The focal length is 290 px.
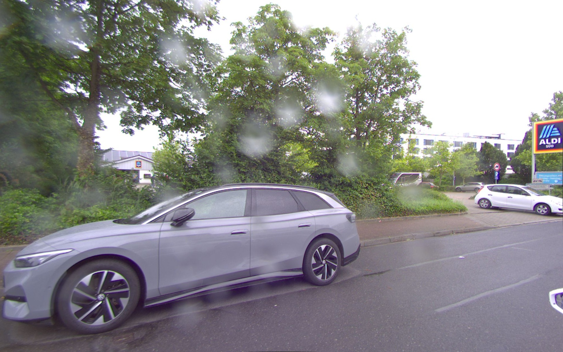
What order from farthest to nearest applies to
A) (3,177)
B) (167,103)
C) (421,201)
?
(421,201)
(167,103)
(3,177)

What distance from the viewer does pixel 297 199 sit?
447 cm

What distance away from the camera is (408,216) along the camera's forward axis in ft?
38.8

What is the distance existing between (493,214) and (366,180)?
23.5ft

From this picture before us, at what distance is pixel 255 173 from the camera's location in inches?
347

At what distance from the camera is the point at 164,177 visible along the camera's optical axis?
890 centimetres

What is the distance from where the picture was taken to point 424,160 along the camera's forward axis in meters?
43.2

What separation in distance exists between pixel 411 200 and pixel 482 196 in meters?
6.78

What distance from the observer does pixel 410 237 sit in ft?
28.0

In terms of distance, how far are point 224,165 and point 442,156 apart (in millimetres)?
49144

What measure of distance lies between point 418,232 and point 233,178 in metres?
5.89

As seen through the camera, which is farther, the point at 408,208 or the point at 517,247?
the point at 408,208

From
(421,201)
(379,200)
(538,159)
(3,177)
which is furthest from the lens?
(538,159)

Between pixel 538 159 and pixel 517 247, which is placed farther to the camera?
pixel 538 159

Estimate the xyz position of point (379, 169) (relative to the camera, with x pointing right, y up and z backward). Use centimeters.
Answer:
(417, 34, -1252)

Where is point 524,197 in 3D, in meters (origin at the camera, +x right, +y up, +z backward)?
(12.93, -1.01, -15.51)

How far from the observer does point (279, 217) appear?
4185 millimetres

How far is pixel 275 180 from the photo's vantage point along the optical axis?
923 cm

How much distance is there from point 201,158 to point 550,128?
89.2ft

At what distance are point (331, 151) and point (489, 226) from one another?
20.2ft

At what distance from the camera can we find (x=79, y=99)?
10.0 m

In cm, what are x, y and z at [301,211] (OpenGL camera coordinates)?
(27, -50, -447)

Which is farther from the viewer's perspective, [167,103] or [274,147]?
[274,147]
